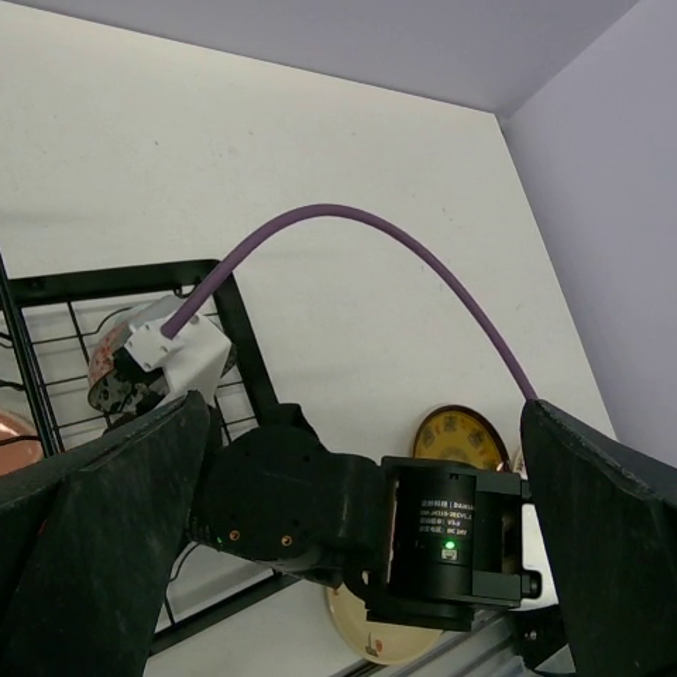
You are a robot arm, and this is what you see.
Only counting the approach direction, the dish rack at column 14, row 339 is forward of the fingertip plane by 18 cm.
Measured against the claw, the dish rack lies left.
